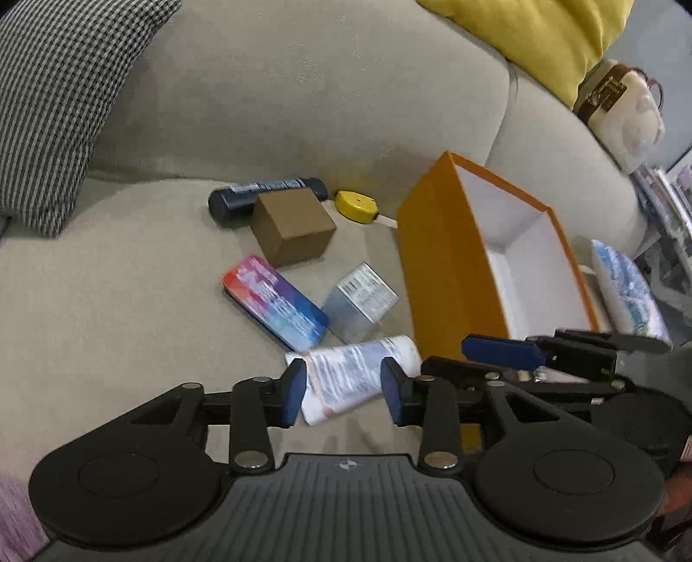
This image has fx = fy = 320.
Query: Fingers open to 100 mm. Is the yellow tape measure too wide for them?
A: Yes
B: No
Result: B
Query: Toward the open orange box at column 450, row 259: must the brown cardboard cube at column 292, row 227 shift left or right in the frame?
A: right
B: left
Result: A
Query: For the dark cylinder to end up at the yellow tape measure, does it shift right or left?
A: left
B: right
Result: B
